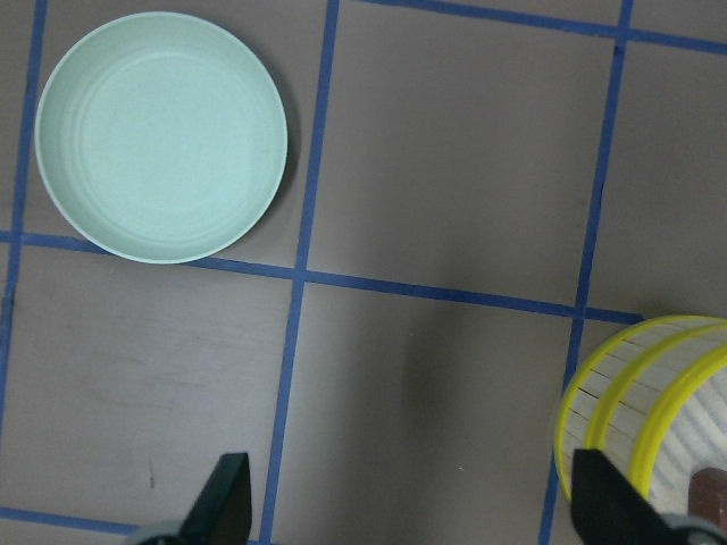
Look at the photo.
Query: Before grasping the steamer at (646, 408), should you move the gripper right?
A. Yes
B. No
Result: A
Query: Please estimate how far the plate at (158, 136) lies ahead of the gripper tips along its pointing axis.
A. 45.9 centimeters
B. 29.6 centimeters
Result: B
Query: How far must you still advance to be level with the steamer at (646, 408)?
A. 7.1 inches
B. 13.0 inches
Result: A
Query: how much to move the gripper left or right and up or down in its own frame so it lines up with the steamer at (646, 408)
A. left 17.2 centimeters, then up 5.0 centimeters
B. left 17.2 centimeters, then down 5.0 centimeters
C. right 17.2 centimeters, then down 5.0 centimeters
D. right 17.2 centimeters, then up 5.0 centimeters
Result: C
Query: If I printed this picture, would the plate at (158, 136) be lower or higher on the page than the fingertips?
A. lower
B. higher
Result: B
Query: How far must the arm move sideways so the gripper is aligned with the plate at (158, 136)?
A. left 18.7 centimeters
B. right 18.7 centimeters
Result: A
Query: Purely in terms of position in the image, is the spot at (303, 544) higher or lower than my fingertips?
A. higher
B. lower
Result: B
